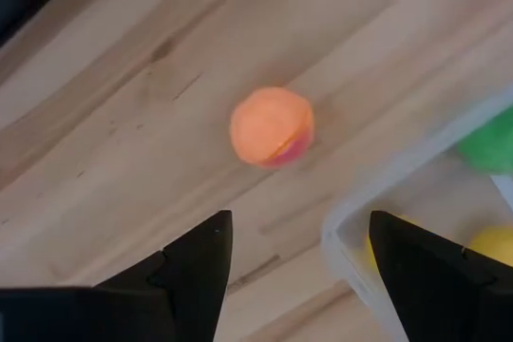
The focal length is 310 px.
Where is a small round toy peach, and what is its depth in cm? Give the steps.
Pixel: (272, 126)
Edges: (230, 127), (314, 127)
Apparent span = 314 − 230 = 84 px
Physical span ≈ 5.4 cm
Depth = focal length × physical span ÷ apparent span = 310 × 5.4 ÷ 84 = 19.9 cm
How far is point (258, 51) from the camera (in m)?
0.21
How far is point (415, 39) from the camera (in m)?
0.21
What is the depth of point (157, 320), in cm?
5.3
